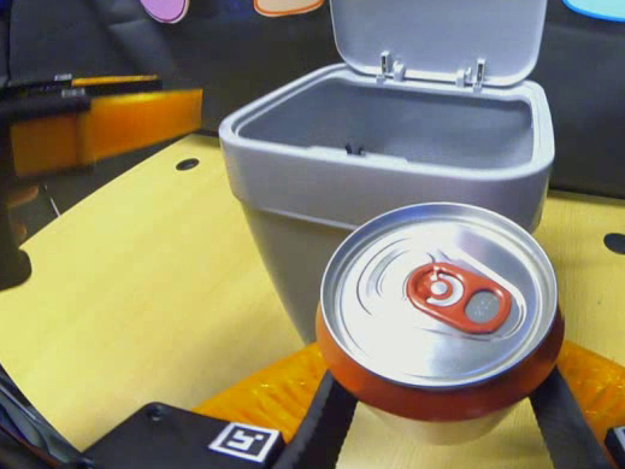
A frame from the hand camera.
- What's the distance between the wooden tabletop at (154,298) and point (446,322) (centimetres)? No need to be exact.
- About 49 cm.
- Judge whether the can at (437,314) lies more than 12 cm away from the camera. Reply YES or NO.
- NO.
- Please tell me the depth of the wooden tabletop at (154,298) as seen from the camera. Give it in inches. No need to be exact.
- About 20 in from the camera.
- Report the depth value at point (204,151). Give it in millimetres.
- I'd say 833 mm.
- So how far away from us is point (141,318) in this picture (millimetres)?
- 472 mm or so.
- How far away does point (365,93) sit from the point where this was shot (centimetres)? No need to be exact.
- It's about 33 cm away.
